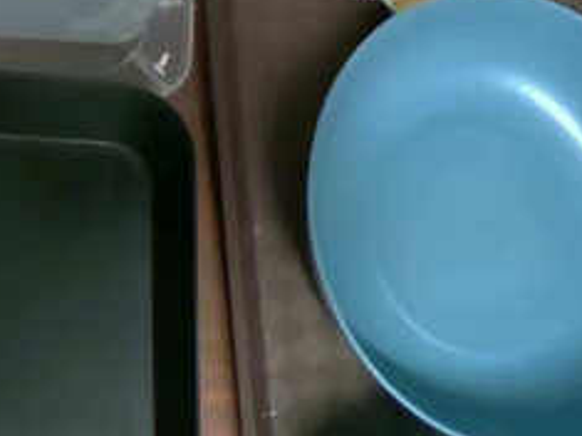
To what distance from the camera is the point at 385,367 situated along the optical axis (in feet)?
1.04

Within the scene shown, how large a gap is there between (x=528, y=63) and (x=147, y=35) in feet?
0.56

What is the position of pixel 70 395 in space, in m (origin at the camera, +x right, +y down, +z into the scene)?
(-0.079, 0.065, 0.311)

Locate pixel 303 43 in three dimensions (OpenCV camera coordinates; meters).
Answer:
(0.007, -0.077, 0.369)

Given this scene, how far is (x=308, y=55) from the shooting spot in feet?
1.21

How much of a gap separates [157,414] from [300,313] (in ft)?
0.23

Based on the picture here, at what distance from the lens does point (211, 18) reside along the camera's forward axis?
0.36 metres

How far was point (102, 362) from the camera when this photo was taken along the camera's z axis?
316mm

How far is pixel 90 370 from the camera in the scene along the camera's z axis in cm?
31.4

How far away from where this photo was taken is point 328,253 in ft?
1.05

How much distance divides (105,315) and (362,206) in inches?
4.40

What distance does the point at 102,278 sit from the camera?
323 millimetres

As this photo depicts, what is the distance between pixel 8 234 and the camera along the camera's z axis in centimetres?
31.7

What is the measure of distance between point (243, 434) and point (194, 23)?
0.17m

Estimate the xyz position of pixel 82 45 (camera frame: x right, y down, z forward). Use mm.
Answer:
(-78, -66, 336)

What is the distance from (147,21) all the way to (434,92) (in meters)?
0.13

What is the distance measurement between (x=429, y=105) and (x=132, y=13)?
0.13 m

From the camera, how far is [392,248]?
13.90 inches
